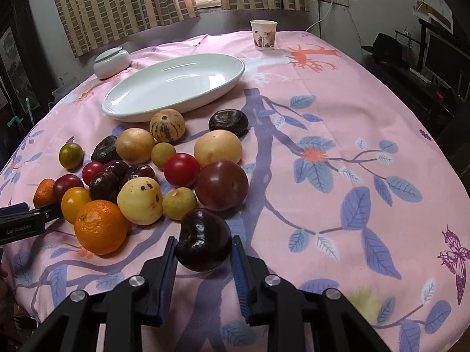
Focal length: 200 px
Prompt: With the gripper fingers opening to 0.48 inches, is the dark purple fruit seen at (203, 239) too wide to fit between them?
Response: yes

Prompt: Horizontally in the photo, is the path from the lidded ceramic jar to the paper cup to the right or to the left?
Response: right

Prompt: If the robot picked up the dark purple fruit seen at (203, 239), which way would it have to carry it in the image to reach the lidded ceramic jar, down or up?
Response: up

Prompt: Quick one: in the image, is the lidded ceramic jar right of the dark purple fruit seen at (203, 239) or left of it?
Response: left

